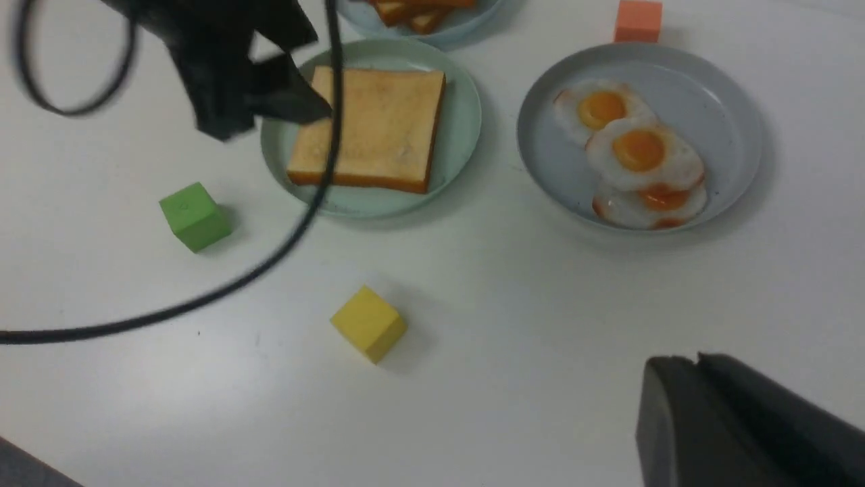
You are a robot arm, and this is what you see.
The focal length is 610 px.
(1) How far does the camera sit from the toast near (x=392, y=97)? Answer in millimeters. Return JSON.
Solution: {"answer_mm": 520}
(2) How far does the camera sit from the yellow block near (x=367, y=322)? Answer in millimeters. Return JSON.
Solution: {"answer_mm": 416}
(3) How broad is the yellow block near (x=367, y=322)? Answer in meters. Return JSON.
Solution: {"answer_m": 0.043}
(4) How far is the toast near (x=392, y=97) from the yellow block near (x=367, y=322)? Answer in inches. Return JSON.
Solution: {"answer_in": 8.2}
